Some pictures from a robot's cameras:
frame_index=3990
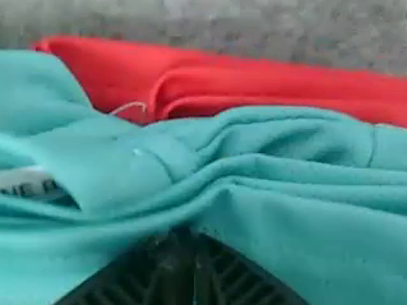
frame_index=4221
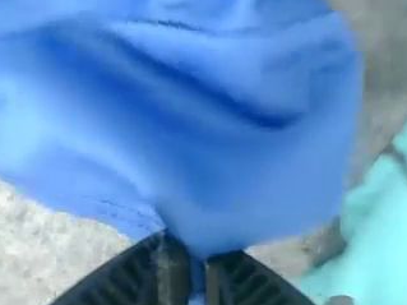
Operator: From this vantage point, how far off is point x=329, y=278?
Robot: approximately 18.9 centimeters
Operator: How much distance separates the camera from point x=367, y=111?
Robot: approximately 18.8 centimeters
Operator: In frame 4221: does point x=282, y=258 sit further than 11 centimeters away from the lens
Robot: yes
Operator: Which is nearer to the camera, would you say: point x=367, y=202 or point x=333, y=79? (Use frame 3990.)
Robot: point x=367, y=202
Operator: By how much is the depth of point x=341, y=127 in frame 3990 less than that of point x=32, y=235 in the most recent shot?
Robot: 7.3 centimeters
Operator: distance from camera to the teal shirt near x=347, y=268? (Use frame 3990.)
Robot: approximately 12.8 centimeters
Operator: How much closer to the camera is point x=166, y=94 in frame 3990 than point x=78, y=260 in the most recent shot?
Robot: 7.2 centimeters
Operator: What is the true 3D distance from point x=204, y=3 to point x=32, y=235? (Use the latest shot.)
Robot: approximately 11.4 centimeters
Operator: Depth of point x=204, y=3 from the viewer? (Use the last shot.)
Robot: approximately 15.0 centimeters
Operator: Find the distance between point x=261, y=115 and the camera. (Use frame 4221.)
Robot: approximately 15.1 centimeters
